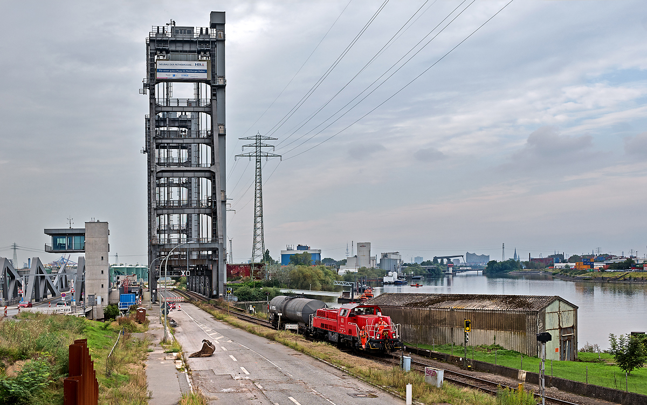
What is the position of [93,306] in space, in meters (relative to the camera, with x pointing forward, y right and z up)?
(56.97, -25.68, -11.63)

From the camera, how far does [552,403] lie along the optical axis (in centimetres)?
2106

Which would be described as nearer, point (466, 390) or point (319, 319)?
point (466, 390)

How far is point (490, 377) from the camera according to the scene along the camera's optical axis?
2647 centimetres

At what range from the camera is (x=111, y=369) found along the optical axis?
955 inches

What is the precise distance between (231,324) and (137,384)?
32.6 metres

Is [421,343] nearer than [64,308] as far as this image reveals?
Yes

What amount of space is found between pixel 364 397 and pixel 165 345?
20.0 meters

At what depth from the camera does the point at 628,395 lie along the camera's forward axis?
2061cm

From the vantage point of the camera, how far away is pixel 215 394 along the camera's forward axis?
871 inches

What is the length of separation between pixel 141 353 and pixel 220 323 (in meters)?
23.9

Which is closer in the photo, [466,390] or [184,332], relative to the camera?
[466,390]

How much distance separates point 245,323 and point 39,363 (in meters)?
39.5

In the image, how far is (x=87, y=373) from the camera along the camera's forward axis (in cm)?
1510

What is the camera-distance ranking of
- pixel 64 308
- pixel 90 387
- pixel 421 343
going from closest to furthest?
pixel 90 387 < pixel 421 343 < pixel 64 308

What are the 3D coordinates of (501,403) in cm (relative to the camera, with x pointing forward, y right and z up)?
(1966, 683, -770)

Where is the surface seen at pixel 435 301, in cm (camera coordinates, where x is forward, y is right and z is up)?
(4066, 894, -782)

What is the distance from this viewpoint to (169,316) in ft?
215

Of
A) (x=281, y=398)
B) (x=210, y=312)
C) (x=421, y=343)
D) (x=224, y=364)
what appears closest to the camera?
(x=281, y=398)

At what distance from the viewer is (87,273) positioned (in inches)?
3036

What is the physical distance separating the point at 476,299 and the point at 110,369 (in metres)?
25.7

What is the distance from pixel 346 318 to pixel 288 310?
13.2 metres

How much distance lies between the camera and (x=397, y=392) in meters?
22.6
